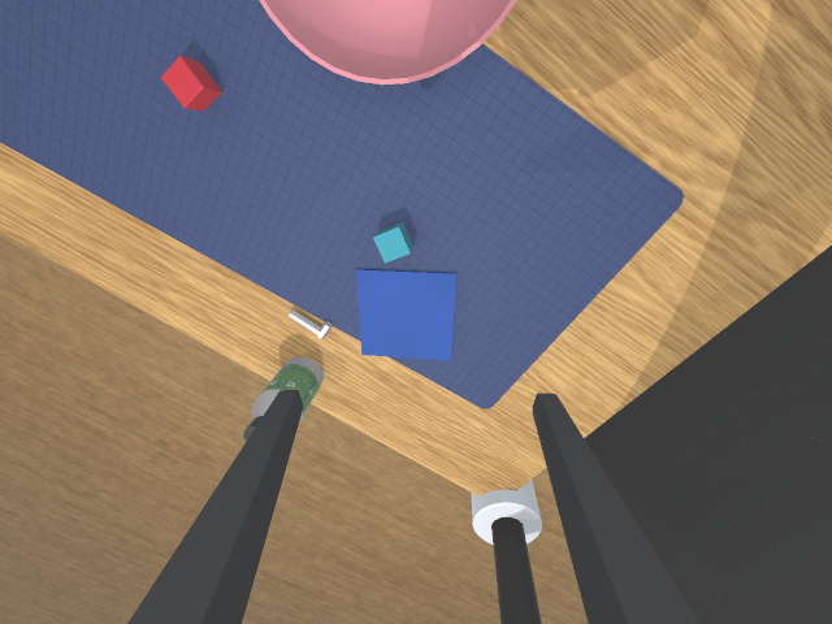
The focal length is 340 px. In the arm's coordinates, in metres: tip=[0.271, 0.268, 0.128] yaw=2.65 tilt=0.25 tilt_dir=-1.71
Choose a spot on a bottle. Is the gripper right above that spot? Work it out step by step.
Bottle: at (289, 378)
Spot straight below the gripper: (438, 252)
Gap right in the image ~ -0.149 m
Gap up in the image ~ -0.127 m
Image right, in the arm's axes = (cos(yaw), sin(yaw)) = (cos(2.65), sin(2.65)) = (-0.882, 0.472)
Image up, in the arm's axes = (-sin(yaw), cos(yaw)) = (-0.472, -0.882)
Move = gap right * image right + gap up * image up = -0.149 * (-0.882, 0.472) + (-0.127) * (-0.472, -0.882) = (0.191, 0.042) m
Target = tip + move = (0.271, 0.268) + (0.191, 0.042) = (0.462, 0.310) m
Distance to move = sqrt(0.191**2 + 0.042**2) = 0.196 m
Lined up (within 0.02 m)? 0.196 >= 0.02, so no
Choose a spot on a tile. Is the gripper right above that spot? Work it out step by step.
Tile: at (406, 313)
Spot straight below the gripper: (438, 252)
Gap right in the image ~ -0.030 m
Gap up in the image ~ -0.064 m
Image right, in the arm's axes = (cos(yaw), sin(yaw)) = (cos(2.65), sin(2.65)) = (-0.882, 0.472)
Image up, in the arm's axes = (-sin(yaw), cos(yaw)) = (-0.472, -0.882)
Move = gap right * image right + gap up * image up = -0.030 * (-0.882, 0.472) + (-0.064) * (-0.472, -0.882) = (0.057, 0.042) m
Target = tip + move = (0.271, 0.268) + (0.057, 0.042) = (0.328, 0.310) m
Distance to move = sqrt(0.057**2 + 0.042**2) = 0.071 m
Lined up (within 0.02 m)? 0.071 >= 0.02, so no
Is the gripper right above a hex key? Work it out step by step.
Hex key: at (311, 325)
Spot straight below the gripper: (438, 252)
Gap right in the image ~ -0.132 m
Gap up in the image ~ -0.081 m
Image right, in the arm's axes = (cos(yaw), sin(yaw)) = (cos(2.65), sin(2.65)) = (-0.882, 0.472)
Image up, in the arm's axes = (-sin(yaw), cos(yaw)) = (-0.472, -0.882)
Move = gap right * image right + gap up * image up = -0.132 * (-0.882, 0.472) + (-0.081) * (-0.472, -0.882) = (0.155, 0.009) m
Target = tip + move = (0.271, 0.268) + (0.155, 0.009) = (0.426, 0.277) m
Distance to move = sqrt(0.155**2 + 0.009**2) = 0.155 m
Lined up (within 0.02 m)? 0.155 >= 0.02, so no
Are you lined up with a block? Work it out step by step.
Block: at (393, 242)
Spot straight below the gripper: (438, 252)
Gap right in the image ~ -0.038 m
Gap up in the image ~ 0.015 m
Image right, in the arm's axes = (cos(yaw), sin(yaw)) = (cos(2.65), sin(2.65)) = (-0.882, 0.472)
Image up, in the arm's axes = (-sin(yaw), cos(yaw)) = (-0.472, -0.882)
Move = gap right * image right + gap up * image up = -0.038 * (-0.882, 0.472) + 0.015 * (-0.472, -0.882) = (0.026, -0.031) m
Target = tip + move = (0.271, 0.268) + (0.026, -0.031) = (0.297, 0.237) m
Distance to move = sqrt(0.026**2 + (-0.031)**2) = 0.040 m
Lined up (within 0.02 m)? 0.040 >= 0.02, so no
